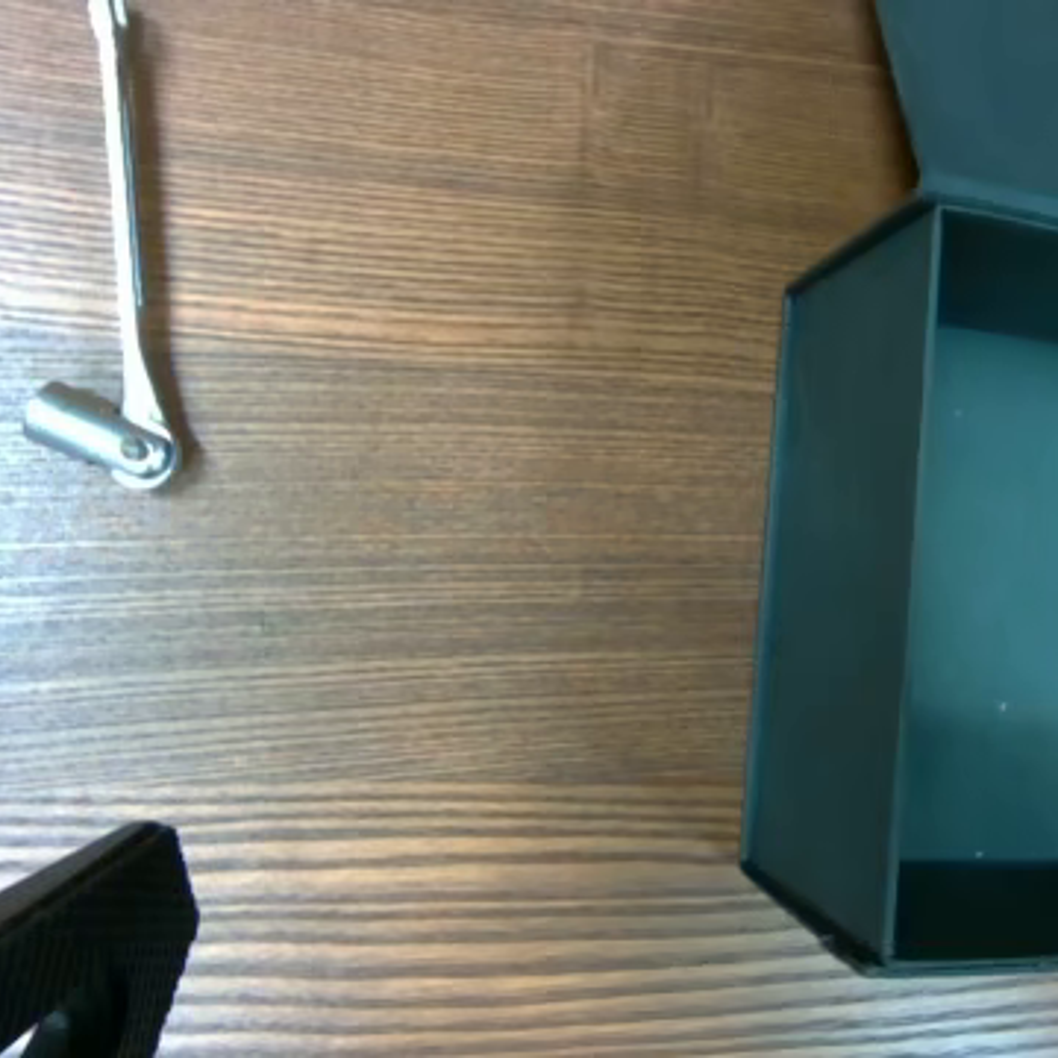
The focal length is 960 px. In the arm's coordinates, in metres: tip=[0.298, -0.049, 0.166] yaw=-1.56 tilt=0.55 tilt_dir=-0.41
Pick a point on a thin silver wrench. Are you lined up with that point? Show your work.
Thin silver wrench: pixel (121, 439)
Going straight down, the gripper lands at: (482, 674)
Gap right in the image ≈ -0.091 m
Gap up in the image ≈ 0.061 m
Image right, in the arm's axes = (cos(yaw), sin(yaw)) = (cos(-1.56), sin(-1.56)) = (0.011, -1.000)
Image up, in the arm's axes = (-sin(yaw), cos(yaw)) = (1.000, 0.011)
Move = gap right · image right + gap up · image up = -0.091 · (0.011, -1.000) + 0.061 · (1.000, 0.011) = (0.060, 0.092) m
Target = tip + move = (0.298, -0.049) + (0.060, 0.092) = (0.358, 0.043) m
Length of the move = √(0.060² + 0.092²) = 0.110 m
Lined up (within 0.02 m)? 0.110 ≥ 0.02, so no
